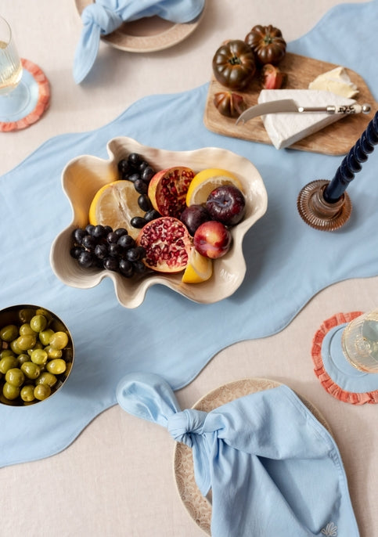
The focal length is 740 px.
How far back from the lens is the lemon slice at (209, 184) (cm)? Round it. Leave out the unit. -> 108
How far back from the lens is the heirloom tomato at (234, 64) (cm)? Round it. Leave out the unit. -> 118
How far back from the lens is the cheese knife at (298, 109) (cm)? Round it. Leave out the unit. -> 116
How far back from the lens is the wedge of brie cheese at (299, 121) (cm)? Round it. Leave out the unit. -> 116
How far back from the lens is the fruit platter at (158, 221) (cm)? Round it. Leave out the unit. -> 106
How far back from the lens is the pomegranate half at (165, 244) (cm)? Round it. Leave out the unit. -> 106
